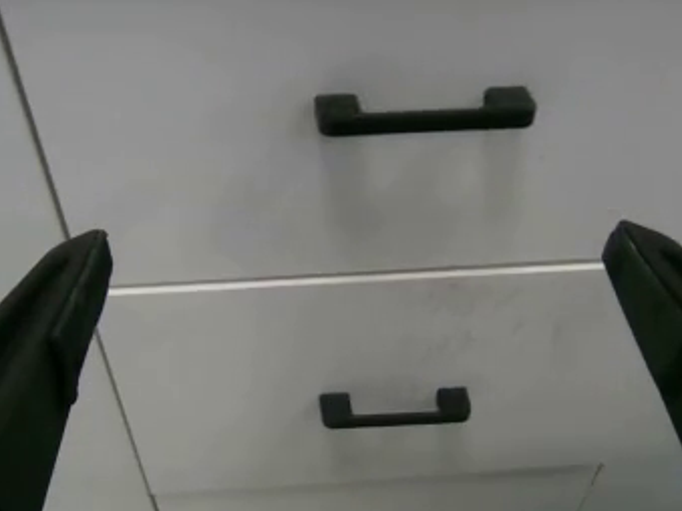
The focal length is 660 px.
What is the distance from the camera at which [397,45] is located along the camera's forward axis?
0.300 meters

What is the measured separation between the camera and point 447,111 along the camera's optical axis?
0.303 metres

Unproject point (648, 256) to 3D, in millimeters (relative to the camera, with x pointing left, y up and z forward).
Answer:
(-54, 0, 119)

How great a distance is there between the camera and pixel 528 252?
383 millimetres

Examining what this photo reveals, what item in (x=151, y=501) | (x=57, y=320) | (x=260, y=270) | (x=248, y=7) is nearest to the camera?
(x=57, y=320)

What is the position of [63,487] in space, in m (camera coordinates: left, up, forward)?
(0.209, -0.175, 0.479)

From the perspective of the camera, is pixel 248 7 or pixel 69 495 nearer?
pixel 248 7

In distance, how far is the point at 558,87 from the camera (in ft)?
1.053

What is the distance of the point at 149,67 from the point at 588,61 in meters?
0.200

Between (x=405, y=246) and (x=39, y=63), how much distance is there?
203 millimetres

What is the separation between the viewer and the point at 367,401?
44.7 cm

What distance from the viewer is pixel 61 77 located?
0.290 metres

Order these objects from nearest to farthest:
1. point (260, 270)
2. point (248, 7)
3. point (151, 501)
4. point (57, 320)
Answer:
point (57, 320)
point (248, 7)
point (260, 270)
point (151, 501)

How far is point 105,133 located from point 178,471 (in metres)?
0.274

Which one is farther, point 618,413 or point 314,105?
point 618,413

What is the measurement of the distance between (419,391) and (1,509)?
38.4 centimetres

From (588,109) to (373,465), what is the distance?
0.988 feet

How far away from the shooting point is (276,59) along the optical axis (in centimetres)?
29.7

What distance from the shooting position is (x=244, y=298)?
38.0cm

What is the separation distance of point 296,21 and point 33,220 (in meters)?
0.168

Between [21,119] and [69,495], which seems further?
[69,495]

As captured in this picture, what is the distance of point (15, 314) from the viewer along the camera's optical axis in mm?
100

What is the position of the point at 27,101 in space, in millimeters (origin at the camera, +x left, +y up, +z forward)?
(143, 70, 299)
